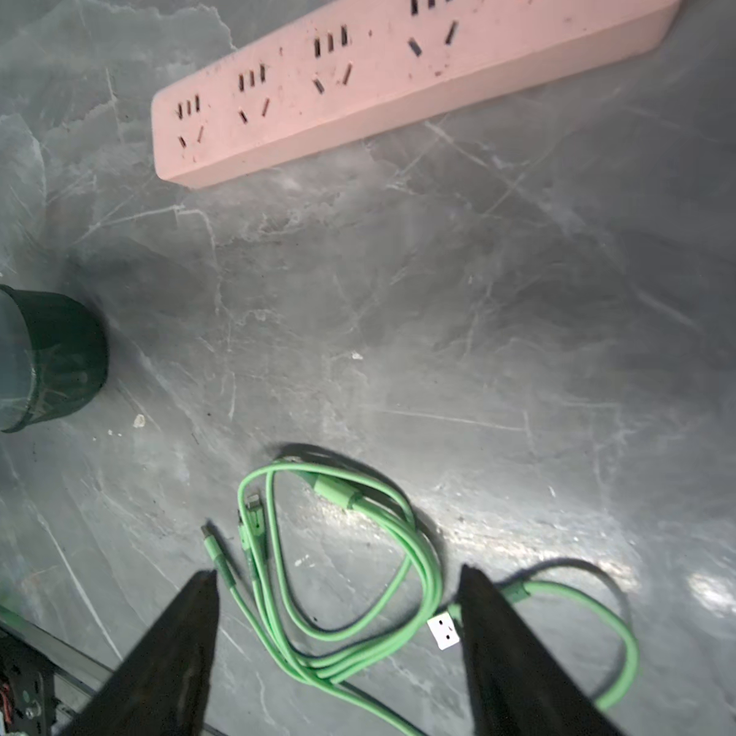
how far r the fingers from the pink power strip
(A) 300 mm
(B) 167 mm
(C) 52 mm
(D) 93 mm
B

